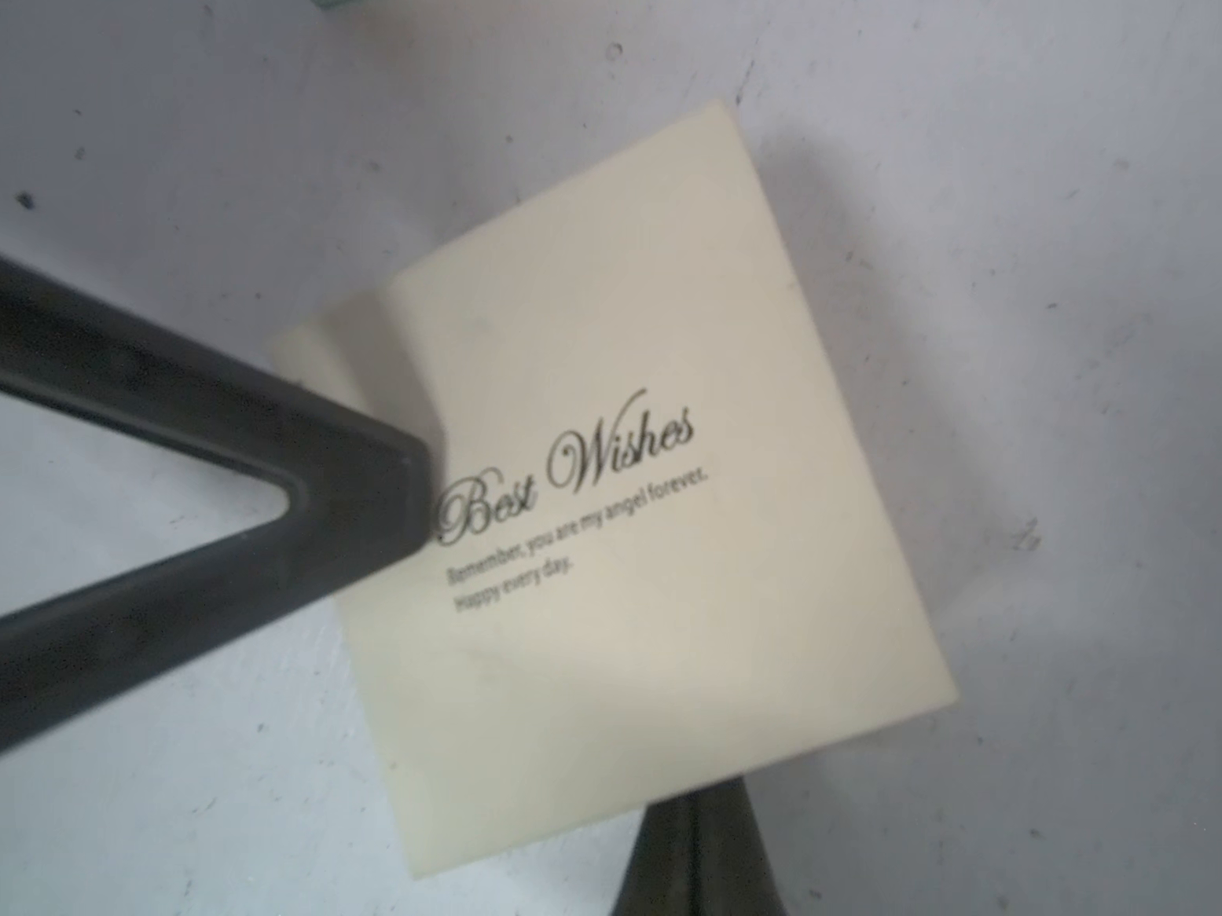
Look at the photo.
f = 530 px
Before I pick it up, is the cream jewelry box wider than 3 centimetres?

Yes

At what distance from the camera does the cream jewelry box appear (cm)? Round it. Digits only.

8

